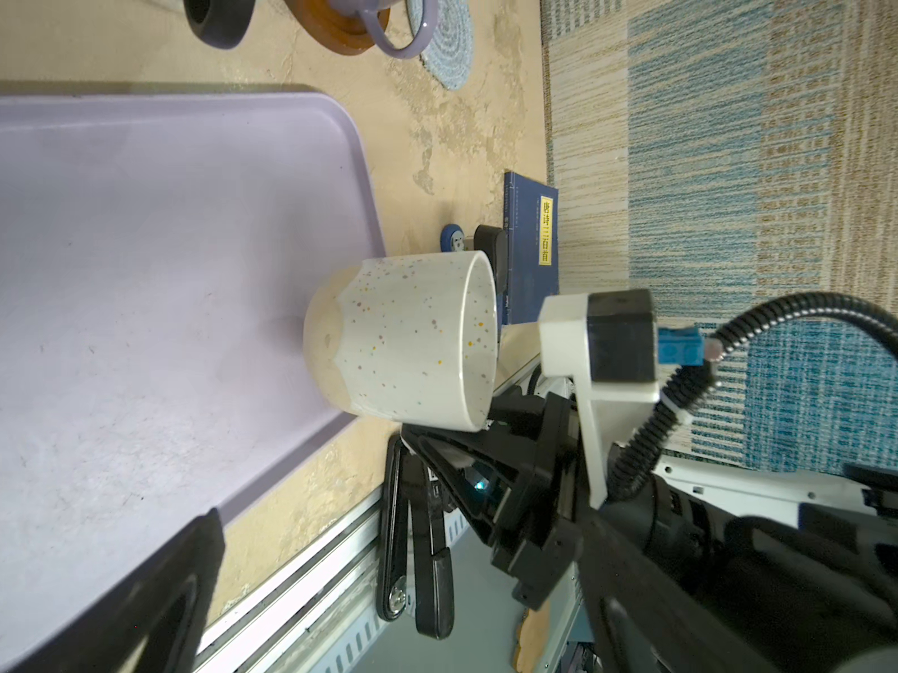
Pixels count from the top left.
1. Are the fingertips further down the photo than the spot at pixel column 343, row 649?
no
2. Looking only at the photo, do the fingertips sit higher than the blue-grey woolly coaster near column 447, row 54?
no
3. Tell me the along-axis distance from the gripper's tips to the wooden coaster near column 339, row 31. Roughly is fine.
0.27 m
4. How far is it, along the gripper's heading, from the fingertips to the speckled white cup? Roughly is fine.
0.10 m
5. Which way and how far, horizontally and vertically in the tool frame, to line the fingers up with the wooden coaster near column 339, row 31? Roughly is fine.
left by 0.04 m and up by 0.14 m
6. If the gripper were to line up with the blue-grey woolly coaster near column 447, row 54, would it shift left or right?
right
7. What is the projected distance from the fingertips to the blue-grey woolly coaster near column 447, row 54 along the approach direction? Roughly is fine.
0.39 m
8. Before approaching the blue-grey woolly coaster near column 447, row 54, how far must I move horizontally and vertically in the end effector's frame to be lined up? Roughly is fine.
right by 0.05 m and up by 0.15 m
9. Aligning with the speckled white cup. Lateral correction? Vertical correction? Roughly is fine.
left by 0.00 m and up by 0.01 m
